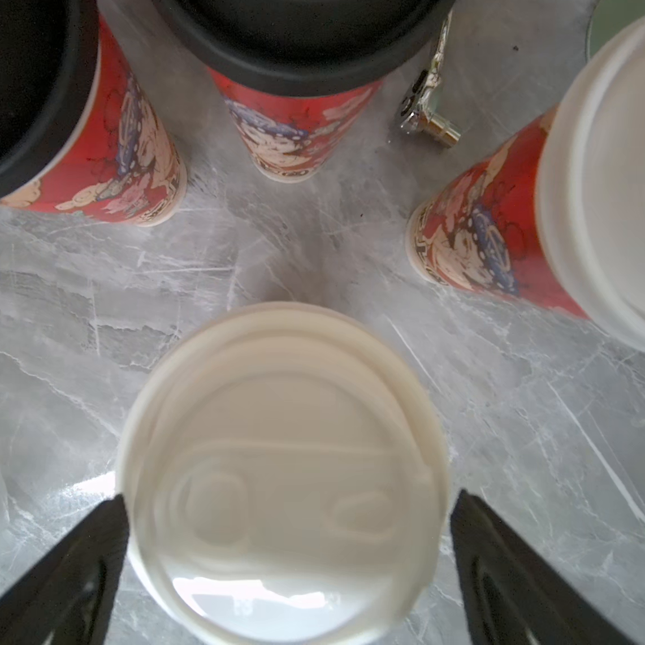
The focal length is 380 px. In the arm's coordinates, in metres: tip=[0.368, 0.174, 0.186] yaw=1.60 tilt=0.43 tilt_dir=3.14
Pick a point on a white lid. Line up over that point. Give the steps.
White lid: pixel (289, 502)
Where the gripper would land: (283, 522)
Offset right in the picture ≈ 0.001 m
Offset up in the picture ≈ 0.008 m
Picture right, in the arm's axes = (cos(yaw), sin(yaw)) = (cos(1.60), sin(1.60)) = (-0.029, 1.000)
Picture up, in the arm's axes = (-sin(yaw), cos(yaw)) = (-1.000, -0.029)
Move = offset right × picture right + offset up × picture up = 0.001 × (-0.029, 1.000) + 0.008 × (-1.000, -0.029) = (-0.008, 0.001) m
New position = tip + move = (0.368, 0.174) + (-0.008, 0.001) = (0.360, 0.175) m
Length of the move = √((-0.008)² + 0.001²) = 0.008 m
Lined up before the move (within 0.02 m)? 0.008 < 0.02, so yes
